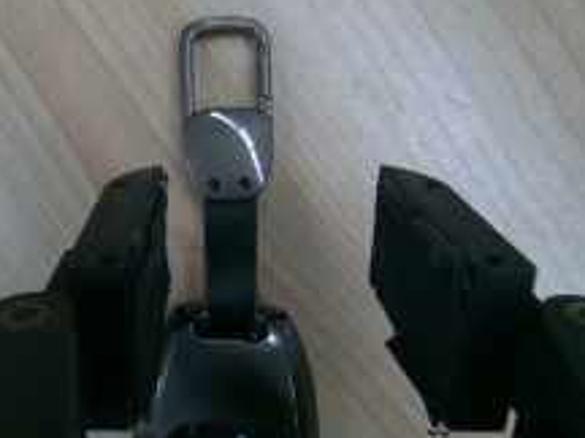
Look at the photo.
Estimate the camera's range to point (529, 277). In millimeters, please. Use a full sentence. The distance from the camera to point (529, 277) is 76 mm.
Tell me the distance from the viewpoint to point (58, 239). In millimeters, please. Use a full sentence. The camera is separated from point (58, 239) by 138 mm.
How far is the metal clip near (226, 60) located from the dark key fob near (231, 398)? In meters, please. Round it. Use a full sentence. Between the metal clip near (226, 60) and the dark key fob near (231, 398), the distance is 0.08 m.
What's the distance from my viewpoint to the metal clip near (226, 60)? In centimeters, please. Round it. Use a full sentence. In camera coordinates, the metal clip near (226, 60) has a depth of 14 cm.
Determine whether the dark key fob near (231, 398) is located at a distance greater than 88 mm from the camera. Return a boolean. true
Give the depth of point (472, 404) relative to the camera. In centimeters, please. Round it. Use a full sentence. Point (472, 404) sits 8 cm from the camera.
